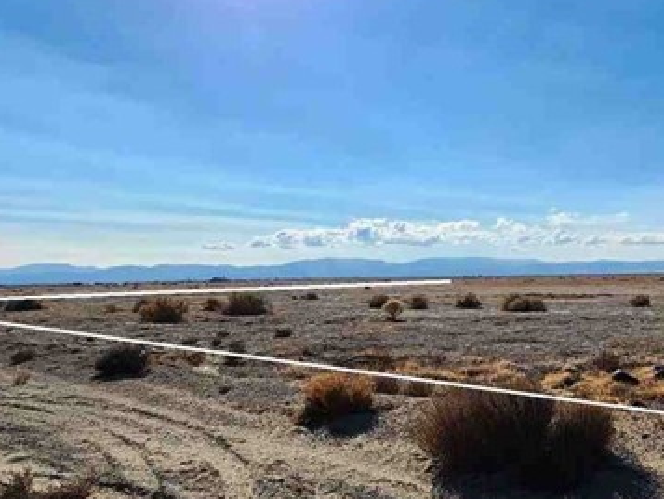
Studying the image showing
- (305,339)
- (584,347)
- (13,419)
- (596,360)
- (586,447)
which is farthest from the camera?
(305,339)

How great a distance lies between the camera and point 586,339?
78.1ft

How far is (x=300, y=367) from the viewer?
19.1 metres

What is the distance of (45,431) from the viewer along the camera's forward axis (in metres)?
14.0

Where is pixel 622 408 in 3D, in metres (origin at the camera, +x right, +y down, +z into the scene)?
(3.57, 1.97, 11.88)

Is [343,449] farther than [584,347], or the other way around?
[584,347]

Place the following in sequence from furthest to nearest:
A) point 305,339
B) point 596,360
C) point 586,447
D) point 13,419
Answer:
point 305,339 → point 596,360 → point 13,419 → point 586,447

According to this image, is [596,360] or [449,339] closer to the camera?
[596,360]

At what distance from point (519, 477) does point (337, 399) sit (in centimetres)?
413

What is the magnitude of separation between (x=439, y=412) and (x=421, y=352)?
11700mm

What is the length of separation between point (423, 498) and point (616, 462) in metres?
2.05

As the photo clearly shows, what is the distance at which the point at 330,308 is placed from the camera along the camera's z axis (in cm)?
4389

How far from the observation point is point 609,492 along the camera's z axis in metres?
8.92

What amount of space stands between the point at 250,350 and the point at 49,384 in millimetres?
5973

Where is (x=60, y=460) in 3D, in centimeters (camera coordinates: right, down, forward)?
(-299, 238, 1188)

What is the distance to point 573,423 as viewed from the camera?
384 inches

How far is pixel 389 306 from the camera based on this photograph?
3845 centimetres

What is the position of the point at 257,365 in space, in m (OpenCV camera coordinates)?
(-1.39, 2.30, 20.21)

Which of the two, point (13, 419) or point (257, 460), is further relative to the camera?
point (13, 419)

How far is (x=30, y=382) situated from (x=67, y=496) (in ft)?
34.0

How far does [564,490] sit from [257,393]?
7.92 meters

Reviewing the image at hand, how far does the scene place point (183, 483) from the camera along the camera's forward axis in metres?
10.4

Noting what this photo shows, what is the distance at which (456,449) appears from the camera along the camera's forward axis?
10.00m
